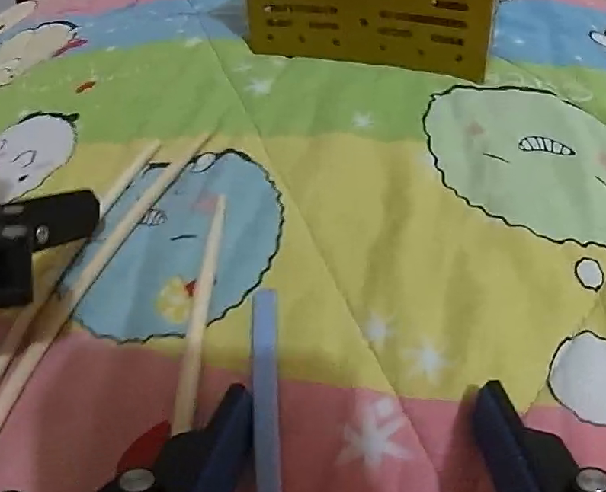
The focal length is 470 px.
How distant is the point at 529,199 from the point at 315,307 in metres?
0.095

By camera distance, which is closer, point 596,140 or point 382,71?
point 596,140

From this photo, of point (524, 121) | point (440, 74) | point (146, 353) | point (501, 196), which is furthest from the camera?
point (440, 74)

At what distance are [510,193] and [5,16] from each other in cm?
67.8

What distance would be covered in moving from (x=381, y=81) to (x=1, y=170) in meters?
0.224

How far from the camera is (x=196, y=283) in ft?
0.517

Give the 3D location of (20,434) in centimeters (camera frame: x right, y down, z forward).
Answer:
(-9.5, 5.9, 12.5)

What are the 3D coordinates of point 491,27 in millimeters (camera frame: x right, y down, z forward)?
(100, -123, 225)

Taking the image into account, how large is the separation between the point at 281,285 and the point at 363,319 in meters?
0.030

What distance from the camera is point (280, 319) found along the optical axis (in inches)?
5.72

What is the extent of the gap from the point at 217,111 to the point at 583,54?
9.47 inches

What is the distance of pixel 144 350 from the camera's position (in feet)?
0.466

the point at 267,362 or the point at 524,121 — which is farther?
the point at 524,121

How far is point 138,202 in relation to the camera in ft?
0.633

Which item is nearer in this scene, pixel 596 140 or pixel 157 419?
pixel 157 419

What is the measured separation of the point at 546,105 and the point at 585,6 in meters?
0.208

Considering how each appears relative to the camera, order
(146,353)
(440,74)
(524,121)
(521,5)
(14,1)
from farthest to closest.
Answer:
(14,1), (521,5), (440,74), (524,121), (146,353)

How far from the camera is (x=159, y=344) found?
0.143m

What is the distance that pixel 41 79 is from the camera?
1.042ft

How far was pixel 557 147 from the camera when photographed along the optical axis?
0.188 meters

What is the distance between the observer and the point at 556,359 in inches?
4.82

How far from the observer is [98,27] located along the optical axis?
379mm

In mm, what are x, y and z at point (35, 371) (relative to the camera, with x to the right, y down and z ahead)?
(-95, 42, 141)
